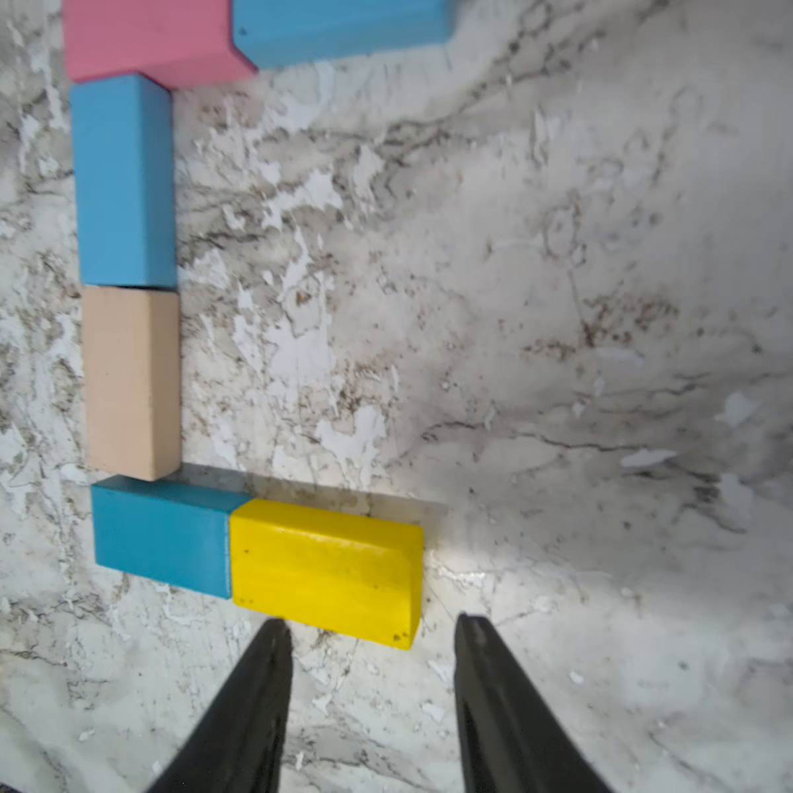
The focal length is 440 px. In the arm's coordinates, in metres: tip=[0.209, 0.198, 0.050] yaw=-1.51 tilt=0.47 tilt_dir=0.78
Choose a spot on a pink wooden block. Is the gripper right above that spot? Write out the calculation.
Pink wooden block: at (151, 38)
Spot straight below the gripper: (400, 574)
Error right in the image: about -0.075 m
Error up in the image: about 0.140 m
Image right, in the arm's axes = (cos(yaw), sin(yaw)) = (cos(-1.51), sin(-1.51)) = (0.061, -0.998)
Image up, in the arm's axes = (-sin(yaw), cos(yaw)) = (0.998, 0.061)
Move = error right * image right + error up * image up = -0.075 * (0.061, -0.998) + 0.140 * (0.998, 0.061) = (0.135, 0.083) m
New position = tip + move = (0.209, 0.198) + (0.135, 0.083) = (0.344, 0.281) m
Length of the move = sqrt(0.135^2 + 0.083^2) = 0.158 m
Lined up (within 0.02 m)? 0.158 >= 0.02, so no
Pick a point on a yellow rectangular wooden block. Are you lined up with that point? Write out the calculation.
Yellow rectangular wooden block: at (326, 570)
Spot straight below the gripper: (400, 574)
Error right in the image: about -0.022 m
Error up in the image: about -0.003 m
Image right, in the arm's axes = (cos(yaw), sin(yaw)) = (cos(-1.51), sin(-1.51)) = (0.061, -0.998)
Image up, in the arm's axes = (-sin(yaw), cos(yaw)) = (0.998, 0.061)
Move = error right * image right + error up * image up = -0.022 * (0.061, -0.998) + (-0.003) * (0.998, 0.061) = (-0.004, 0.022) m
New position = tip + move = (0.209, 0.198) + (-0.004, 0.022) = (0.205, 0.220) m
Length of the move = sqrt((-0.004)^2 + 0.022^2) = 0.022 m
Lined up (within 0.02 m)? 0.022 >= 0.02, so no
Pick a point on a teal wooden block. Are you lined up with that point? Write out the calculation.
Teal wooden block: at (165, 535)
Spot straight below the gripper: (400, 574)
Error right in the image: about -0.082 m
Error up in the image: about -0.002 m
Image right, in the arm's axes = (cos(yaw), sin(yaw)) = (cos(-1.51), sin(-1.51)) = (0.061, -0.998)
Image up, in the arm's axes = (-sin(yaw), cos(yaw)) = (0.998, 0.061)
Move = error right * image right + error up * image up = -0.082 * (0.061, -0.998) + (-0.002) * (0.998, 0.061) = (-0.007, 0.082) m
New position = tip + move = (0.209, 0.198) + (-0.007, 0.082) = (0.202, 0.280) m
Length of the move = sqrt((-0.007)^2 + 0.082^2) = 0.082 m
Lined up (within 0.02 m)? 0.082 >= 0.02, so no
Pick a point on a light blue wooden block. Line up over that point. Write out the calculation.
Light blue wooden block: at (125, 182)
Spot straight below the gripper: (400, 574)
Error right in the image: about -0.089 m
Error up in the image: about 0.106 m
Image right, in the arm's axes = (cos(yaw), sin(yaw)) = (cos(-1.51), sin(-1.51)) = (0.061, -0.998)
Image up, in the arm's axes = (-sin(yaw), cos(yaw)) = (0.998, 0.061)
Move = error right * image right + error up * image up = -0.089 * (0.061, -0.998) + 0.106 * (0.998, 0.061) = (0.100, 0.095) m
New position = tip + move = (0.209, 0.198) + (0.100, 0.095) = (0.309, 0.293) m
Length of the move = sqrt(0.100^2 + 0.095^2) = 0.138 m
Already lined up (within 0.02 m)? 0.138 >= 0.02, so no
